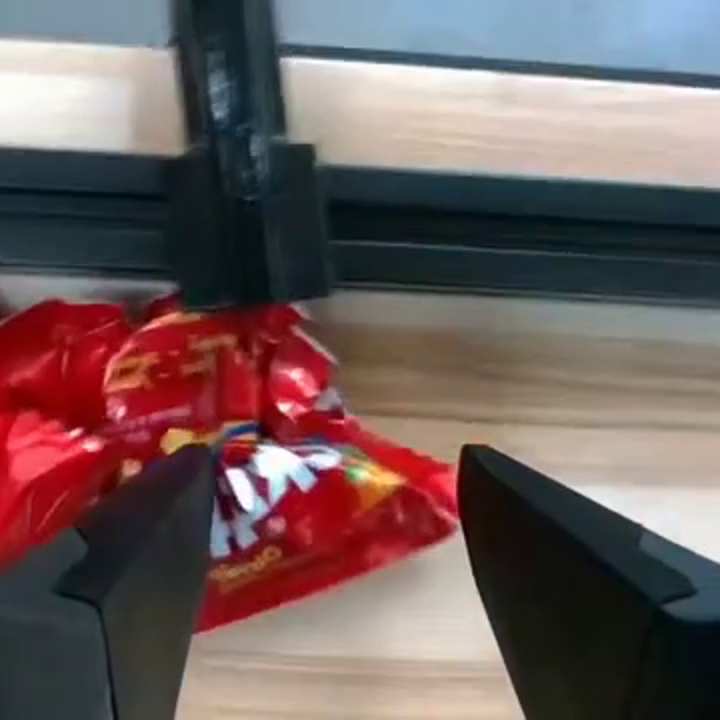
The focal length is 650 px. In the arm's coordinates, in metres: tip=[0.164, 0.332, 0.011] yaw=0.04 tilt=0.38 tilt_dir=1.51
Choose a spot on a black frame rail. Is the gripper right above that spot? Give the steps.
Black frame rail: pixel (239, 201)
Going straight down, the gripper lands at: (344, 478)
Offset right in the image ~ -0.017 m
Offset up in the image ~ 0.044 m
Image right, in the arm's axes = (cos(yaw), sin(yaw)) = (cos(0.04), sin(0.04)) = (0.999, 0.040)
Image up, in the arm's axes = (-sin(yaw), cos(yaw)) = (-0.040, 0.999)
Move = offset right * image right + offset up * image up = -0.017 * (0.999, 0.040) + 0.044 * (-0.040, 0.999) = (-0.019, 0.043) m
New position = tip + move = (0.164, 0.332) + (-0.019, 0.043) = (0.145, 0.375) m
Length of the move = sqrt((-0.019)**2 + 0.043**2) = 0.047 m
Lined up (within 0.02 m)? 0.047 >= 0.02, so no
